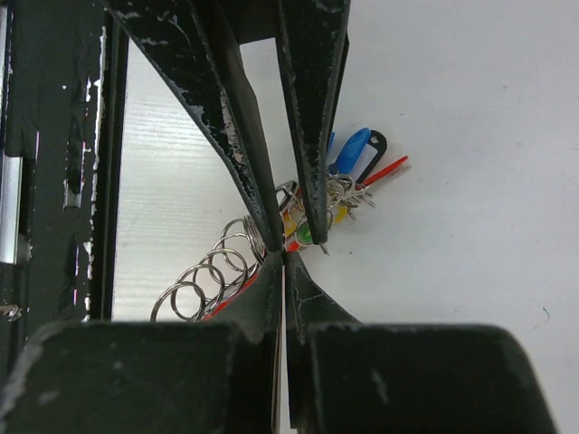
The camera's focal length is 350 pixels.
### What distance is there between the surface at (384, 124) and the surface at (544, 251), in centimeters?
Approx. 15.0 centimeters.

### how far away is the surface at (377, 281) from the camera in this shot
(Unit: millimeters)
Approx. 245 millimeters.

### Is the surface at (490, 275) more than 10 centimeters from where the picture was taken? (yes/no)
Yes.

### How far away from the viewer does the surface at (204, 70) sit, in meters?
Approx. 0.080 meters.

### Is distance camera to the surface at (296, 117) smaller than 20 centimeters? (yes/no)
Yes.

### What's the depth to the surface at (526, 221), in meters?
Approx. 0.254 meters.

